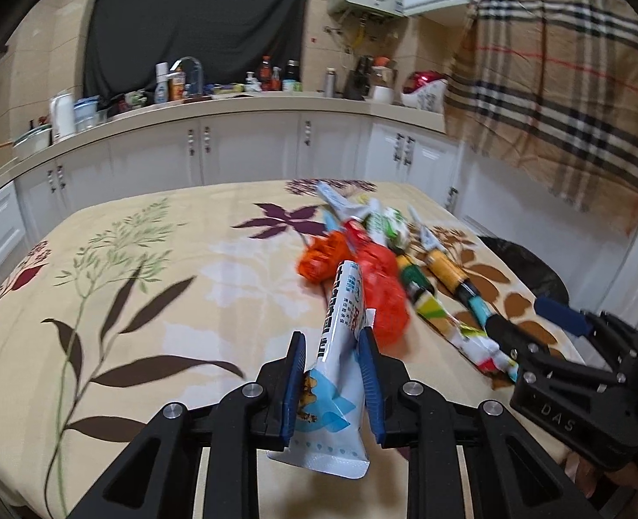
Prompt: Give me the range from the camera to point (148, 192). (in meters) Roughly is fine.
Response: about 0.99 meters

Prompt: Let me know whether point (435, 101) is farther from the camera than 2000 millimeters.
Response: no

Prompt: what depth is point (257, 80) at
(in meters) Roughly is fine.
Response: about 1.35 meters

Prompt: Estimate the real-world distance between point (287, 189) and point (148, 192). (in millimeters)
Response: about 917 millimeters

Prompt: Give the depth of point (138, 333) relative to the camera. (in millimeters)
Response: about 174 millimeters

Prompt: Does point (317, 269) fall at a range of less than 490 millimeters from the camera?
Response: yes

